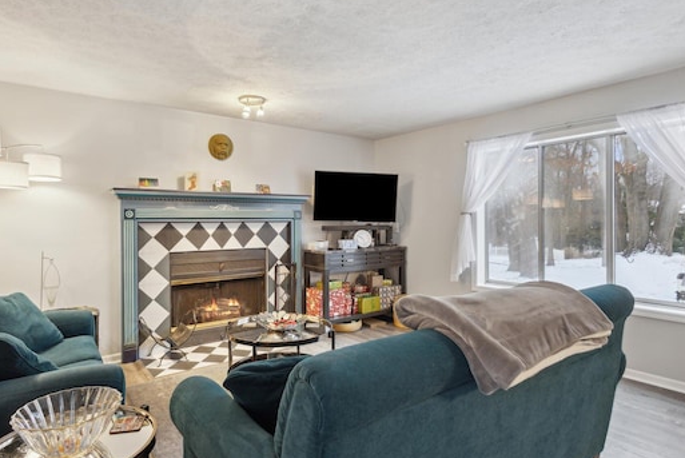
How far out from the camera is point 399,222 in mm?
5573

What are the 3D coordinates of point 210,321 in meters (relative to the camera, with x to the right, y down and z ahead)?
(-1.47, 1.02, 4.45)

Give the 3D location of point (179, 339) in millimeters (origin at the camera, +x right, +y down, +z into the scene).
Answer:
(-1590, 1076, 3886)

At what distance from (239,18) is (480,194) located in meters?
3.19

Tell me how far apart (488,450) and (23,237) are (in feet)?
12.3

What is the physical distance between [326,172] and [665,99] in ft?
10.4

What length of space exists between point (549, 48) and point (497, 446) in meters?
2.53

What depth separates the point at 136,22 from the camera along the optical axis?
2.28 metres

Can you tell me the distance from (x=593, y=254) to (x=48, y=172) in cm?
469

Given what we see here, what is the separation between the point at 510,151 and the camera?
4.32m

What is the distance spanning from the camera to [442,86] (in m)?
3.56

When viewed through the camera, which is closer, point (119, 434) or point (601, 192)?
point (119, 434)

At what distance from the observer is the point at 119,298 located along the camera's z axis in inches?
147

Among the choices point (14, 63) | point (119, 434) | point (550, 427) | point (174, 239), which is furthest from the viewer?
point (174, 239)

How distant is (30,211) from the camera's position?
10.8 feet

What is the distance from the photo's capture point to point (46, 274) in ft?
11.1

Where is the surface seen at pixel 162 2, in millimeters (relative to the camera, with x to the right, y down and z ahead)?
(-953, -1196, 2083)

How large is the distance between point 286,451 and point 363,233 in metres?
4.27

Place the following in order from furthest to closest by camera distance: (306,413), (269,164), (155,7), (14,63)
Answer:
1. (269,164)
2. (14,63)
3. (155,7)
4. (306,413)

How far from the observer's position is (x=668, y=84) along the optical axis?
3364mm

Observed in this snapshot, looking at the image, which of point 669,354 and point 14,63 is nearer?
point 14,63

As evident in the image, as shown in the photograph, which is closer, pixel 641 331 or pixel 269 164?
pixel 641 331

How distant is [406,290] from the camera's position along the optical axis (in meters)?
5.47
